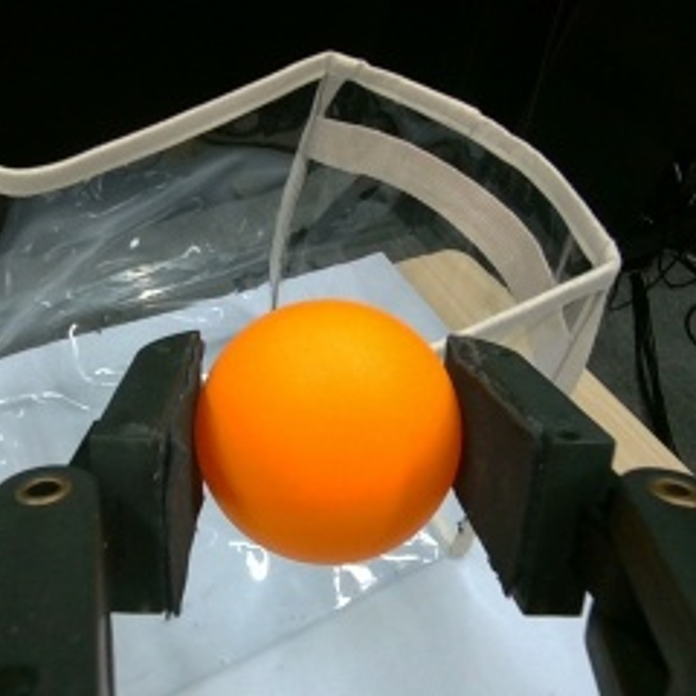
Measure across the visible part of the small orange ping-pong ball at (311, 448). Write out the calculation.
Actual span ≈ 3.8 cm
Endpoints: (235, 525), (420, 341)
Span in pixels = √((420 − 235)² + (525 − 341)²) = 261 px
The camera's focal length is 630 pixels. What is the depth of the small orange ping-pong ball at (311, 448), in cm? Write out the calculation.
Depth = focal length × actual span ÷ span in pixels = 630 × 3.8 ÷ 261 = 9.2 cm
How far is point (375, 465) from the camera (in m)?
0.083
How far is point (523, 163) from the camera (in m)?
0.277
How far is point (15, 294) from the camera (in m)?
0.329
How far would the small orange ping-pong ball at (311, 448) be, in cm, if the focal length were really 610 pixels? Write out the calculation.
Depth = focal length × actual span ÷ span in pixels = 610 × 3.8 ÷ 261 = 8.9 cm
